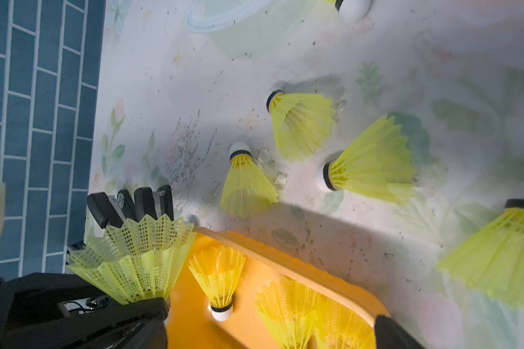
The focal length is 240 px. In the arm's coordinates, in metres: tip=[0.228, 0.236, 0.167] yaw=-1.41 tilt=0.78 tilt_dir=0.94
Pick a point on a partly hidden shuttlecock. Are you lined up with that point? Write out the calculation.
Partly hidden shuttlecock: at (285, 304)
Spot straight below the gripper: (360, 258)
Gap right in the picture ~ -0.060 m
Gap up in the picture ~ -0.042 m
Picture right, in the arm's axes = (cos(yaw), sin(yaw)) = (cos(-1.41), sin(-1.41)) = (0.160, -0.987)
Picture up, in the arm's axes = (-sin(yaw), cos(yaw)) = (0.987, 0.160)
Move = gap right * picture right + gap up * picture up = -0.060 * (0.160, -0.987) + (-0.042) * (0.987, 0.160) = (-0.051, 0.052) m
New position = tip + move = (0.228, 0.236) + (-0.051, 0.052) = (0.177, 0.288) m
Length of the move = sqrt((-0.051)**2 + 0.052**2) = 0.073 m
Lined up (within 0.02 m)? 0.073 >= 0.02, so no
